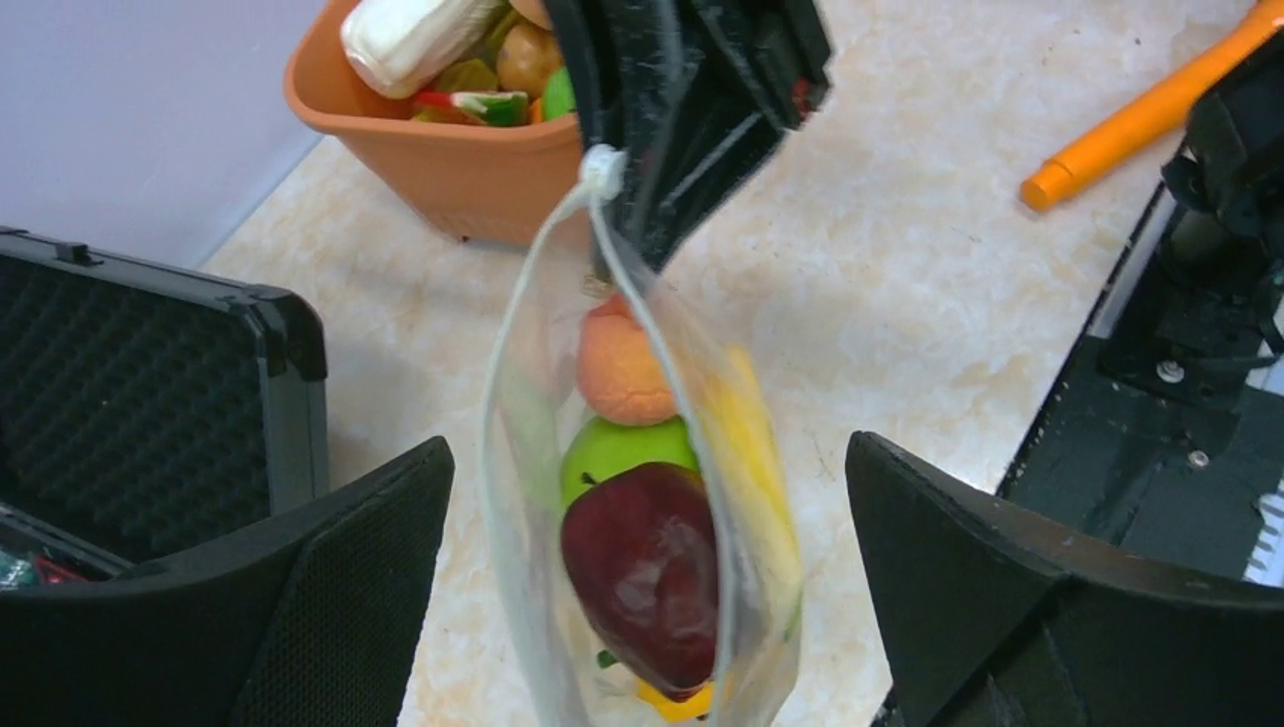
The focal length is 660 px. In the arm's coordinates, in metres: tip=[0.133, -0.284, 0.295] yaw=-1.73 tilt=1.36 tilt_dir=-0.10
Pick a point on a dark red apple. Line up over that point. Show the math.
Dark red apple: pixel (639, 546)
Where the gripper would land: (714, 537)
Offset right in the image ≈ -0.026 m
Offset up in the image ≈ -0.003 m
Image right, in the arm's axes = (cos(yaw), sin(yaw)) = (cos(-1.73), sin(-1.73)) = (-0.159, -0.987)
Image up, in the arm's axes = (-sin(yaw), cos(yaw)) = (0.987, -0.159)
Move = offset right × image right + offset up × image up = -0.026 × (-0.159, -0.987) + (-0.003) × (0.987, -0.159) = (0.001, 0.026) m
Target = tip + move = (0.133, -0.284) + (0.001, 0.026) = (0.134, -0.258) m
Length of the move = √(0.001² + 0.026²) = 0.026 m
Lined up already (within 0.02 m)? 0.026 ≥ 0.02, so no
